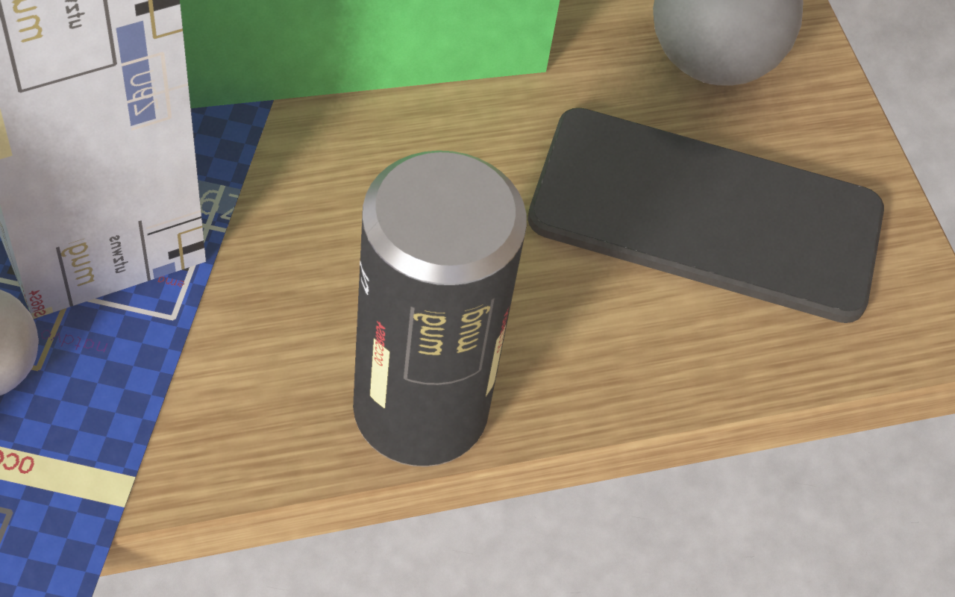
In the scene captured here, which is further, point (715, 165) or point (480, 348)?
point (715, 165)

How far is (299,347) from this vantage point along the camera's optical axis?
611mm

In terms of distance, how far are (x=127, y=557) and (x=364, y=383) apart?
0.11 meters

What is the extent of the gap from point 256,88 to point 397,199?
204 millimetres

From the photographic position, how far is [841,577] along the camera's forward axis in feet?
5.04

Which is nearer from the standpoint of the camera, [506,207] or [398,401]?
[506,207]

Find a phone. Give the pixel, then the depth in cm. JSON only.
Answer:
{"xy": [709, 214], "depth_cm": 65.6}

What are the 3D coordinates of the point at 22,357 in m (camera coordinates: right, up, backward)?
(-0.168, -0.022, -0.564)

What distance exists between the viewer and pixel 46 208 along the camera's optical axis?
0.55 meters

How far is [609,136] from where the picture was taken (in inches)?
26.56

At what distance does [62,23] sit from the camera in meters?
0.48

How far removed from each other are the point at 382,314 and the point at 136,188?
4.86 inches

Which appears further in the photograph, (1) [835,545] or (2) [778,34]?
(1) [835,545]

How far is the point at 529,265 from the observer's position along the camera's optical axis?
64.3 cm

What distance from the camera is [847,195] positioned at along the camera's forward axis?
669mm

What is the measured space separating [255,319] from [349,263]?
0.05 meters

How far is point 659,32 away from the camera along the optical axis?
68.4cm

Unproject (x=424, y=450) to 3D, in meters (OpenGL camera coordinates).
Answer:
(-0.020, -0.057, -0.571)
